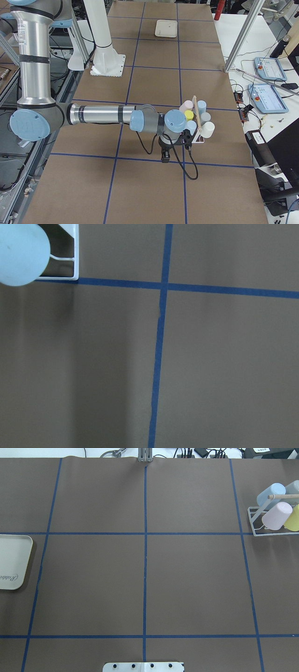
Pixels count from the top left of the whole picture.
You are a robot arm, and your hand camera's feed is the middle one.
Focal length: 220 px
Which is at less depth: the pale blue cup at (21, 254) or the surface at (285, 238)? the pale blue cup at (21, 254)
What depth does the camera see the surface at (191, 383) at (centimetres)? roughly 32.1 centimetres
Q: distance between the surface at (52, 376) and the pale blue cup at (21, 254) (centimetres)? roughly 19.1 centimetres
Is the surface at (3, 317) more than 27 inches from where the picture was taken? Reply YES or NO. NO
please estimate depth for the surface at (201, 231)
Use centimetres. roughly 30.1 centimetres
